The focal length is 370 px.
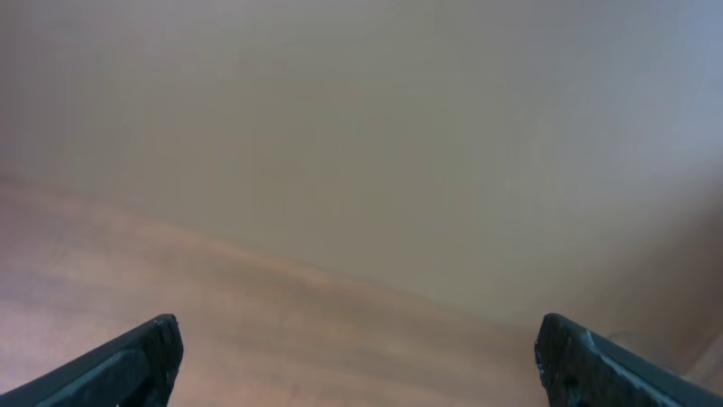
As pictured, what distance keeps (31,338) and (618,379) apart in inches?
18.56

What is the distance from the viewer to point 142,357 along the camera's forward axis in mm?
78

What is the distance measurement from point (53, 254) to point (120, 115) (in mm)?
230

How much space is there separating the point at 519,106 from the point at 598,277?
1.369 feet

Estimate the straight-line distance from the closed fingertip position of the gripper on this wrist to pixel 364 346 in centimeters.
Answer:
48.1

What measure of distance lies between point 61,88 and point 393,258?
0.604 metres

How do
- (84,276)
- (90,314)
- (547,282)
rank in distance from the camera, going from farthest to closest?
(547,282), (84,276), (90,314)

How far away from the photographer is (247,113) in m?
0.587

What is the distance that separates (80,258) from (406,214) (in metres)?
0.493

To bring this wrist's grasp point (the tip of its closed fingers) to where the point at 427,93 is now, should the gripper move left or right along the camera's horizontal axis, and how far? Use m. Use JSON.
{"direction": "right", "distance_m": 0.108}

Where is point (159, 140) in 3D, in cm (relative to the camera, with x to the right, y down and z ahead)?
(-32.7, -10.3, 58.7)

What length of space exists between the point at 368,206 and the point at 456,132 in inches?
7.86

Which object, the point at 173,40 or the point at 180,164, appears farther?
the point at 180,164

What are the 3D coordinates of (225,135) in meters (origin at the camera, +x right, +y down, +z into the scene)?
(-0.223, -0.113, 0.594)

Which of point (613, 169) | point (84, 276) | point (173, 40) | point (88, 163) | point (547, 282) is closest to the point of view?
point (84, 276)

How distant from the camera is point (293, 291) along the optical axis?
0.600 meters

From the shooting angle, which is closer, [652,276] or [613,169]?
[613,169]

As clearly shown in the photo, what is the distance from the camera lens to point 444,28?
1.882 ft

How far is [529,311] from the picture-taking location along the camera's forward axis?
2.545ft

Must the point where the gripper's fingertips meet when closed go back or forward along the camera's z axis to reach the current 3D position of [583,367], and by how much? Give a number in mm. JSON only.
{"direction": "back", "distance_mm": 18}

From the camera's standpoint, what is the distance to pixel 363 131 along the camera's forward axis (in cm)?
61.5

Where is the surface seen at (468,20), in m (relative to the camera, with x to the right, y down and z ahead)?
(0.166, -0.289, 0.573)

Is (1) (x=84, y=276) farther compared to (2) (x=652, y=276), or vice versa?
(2) (x=652, y=276)

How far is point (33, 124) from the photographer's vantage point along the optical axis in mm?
560

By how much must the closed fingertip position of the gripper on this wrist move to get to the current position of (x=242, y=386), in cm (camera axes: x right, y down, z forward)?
(-13.0, 16.3, 30.0)

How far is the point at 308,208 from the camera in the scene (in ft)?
2.135

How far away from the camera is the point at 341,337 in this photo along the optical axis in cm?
54.2
